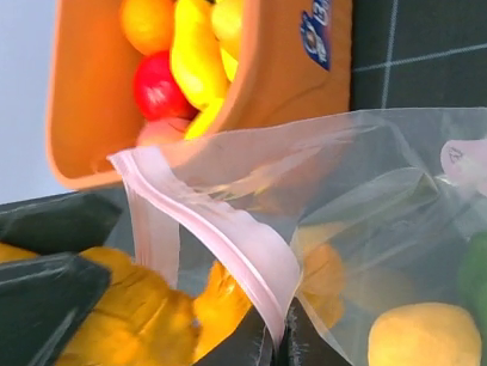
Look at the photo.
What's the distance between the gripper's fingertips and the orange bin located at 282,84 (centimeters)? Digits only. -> 22.7
